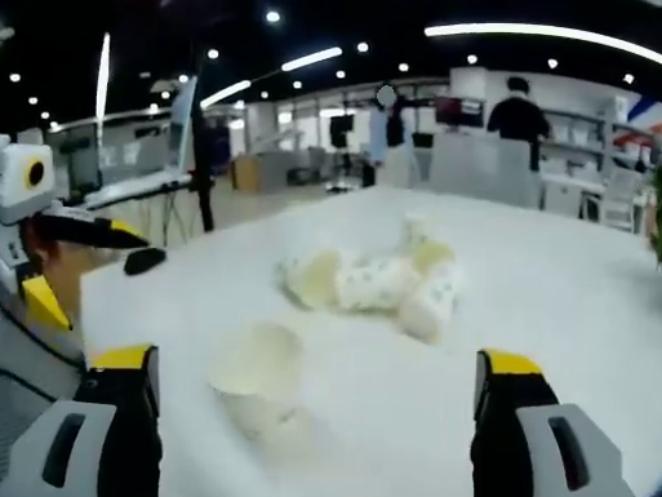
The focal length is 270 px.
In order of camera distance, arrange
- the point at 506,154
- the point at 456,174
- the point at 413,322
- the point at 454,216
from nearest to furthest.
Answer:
the point at 413,322
the point at 454,216
the point at 506,154
the point at 456,174

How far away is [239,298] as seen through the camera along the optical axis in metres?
0.372

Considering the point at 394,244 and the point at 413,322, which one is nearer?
the point at 413,322

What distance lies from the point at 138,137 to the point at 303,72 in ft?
12.903

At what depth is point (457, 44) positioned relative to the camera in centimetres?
333.1

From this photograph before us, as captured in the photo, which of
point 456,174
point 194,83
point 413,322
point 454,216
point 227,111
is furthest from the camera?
point 227,111

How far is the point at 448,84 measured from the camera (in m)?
4.394

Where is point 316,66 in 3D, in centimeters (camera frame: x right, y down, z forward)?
(-24.7, -383.1, 485.6)

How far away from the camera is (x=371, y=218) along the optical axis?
74.3 centimetres

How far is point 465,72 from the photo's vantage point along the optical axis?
12.961 feet

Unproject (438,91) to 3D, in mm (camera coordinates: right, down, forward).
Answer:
(2225, -3127, 4567)

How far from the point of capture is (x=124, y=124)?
167.61 inches

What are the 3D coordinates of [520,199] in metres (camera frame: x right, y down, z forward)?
(0.748, -0.177, 0.874)

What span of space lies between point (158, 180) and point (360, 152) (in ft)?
17.356

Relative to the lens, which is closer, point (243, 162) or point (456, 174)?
point (456, 174)

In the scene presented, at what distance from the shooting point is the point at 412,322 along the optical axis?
0.931 ft

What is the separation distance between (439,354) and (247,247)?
0.438 metres

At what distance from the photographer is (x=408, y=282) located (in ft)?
1.006

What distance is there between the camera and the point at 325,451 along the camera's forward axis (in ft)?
0.544

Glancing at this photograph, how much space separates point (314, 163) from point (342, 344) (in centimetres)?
576.9

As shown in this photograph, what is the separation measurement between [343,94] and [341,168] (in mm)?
1624

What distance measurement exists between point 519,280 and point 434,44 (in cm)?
486.9

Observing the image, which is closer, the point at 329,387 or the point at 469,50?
the point at 329,387
